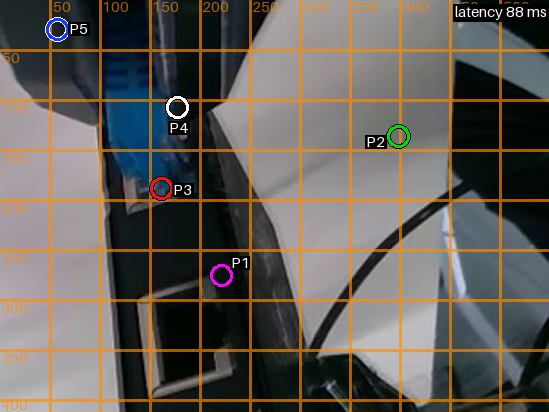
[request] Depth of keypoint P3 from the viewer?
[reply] ~0.104 m
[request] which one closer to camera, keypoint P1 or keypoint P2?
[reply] keypoint P1
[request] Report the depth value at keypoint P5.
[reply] ~0.068 m
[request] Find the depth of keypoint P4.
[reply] ~0.081 m
